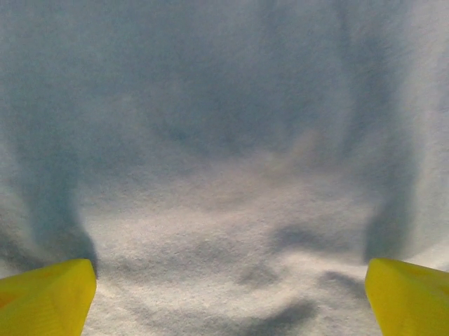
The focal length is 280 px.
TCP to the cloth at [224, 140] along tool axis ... 0.016 m
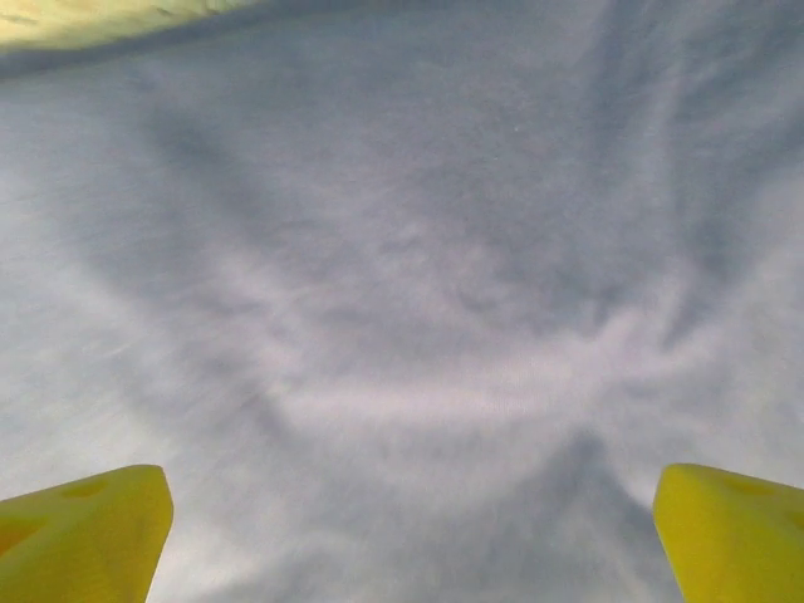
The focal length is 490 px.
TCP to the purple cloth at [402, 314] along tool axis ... 0.066 m
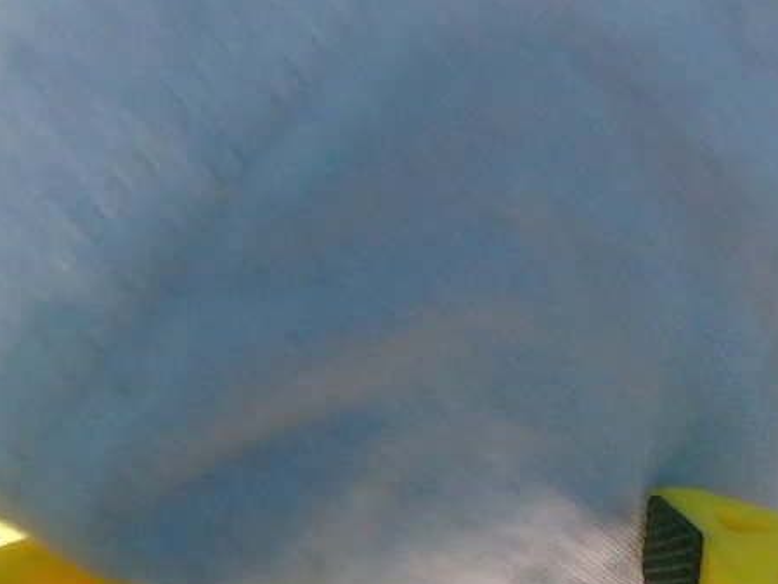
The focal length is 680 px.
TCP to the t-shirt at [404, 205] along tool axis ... 0.007 m
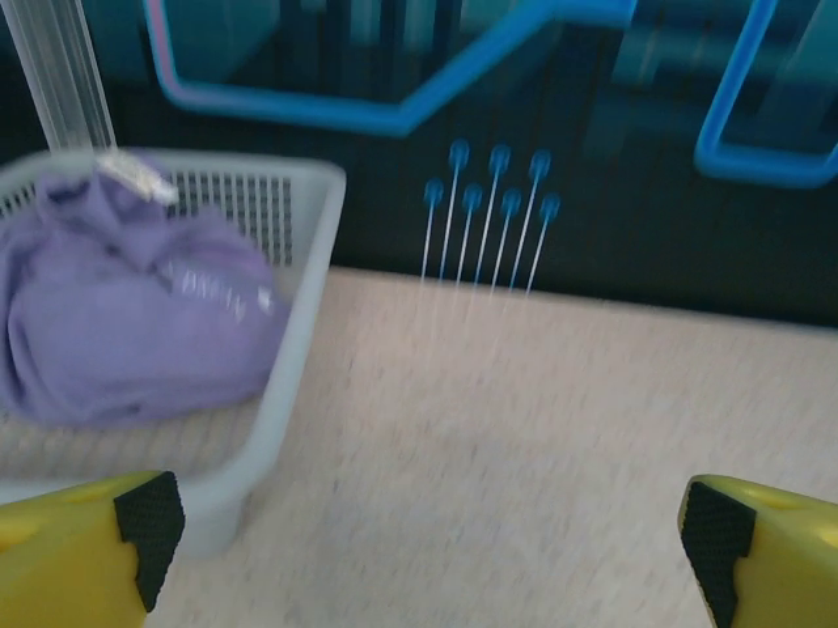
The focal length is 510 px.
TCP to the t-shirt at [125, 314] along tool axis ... 0.183 m
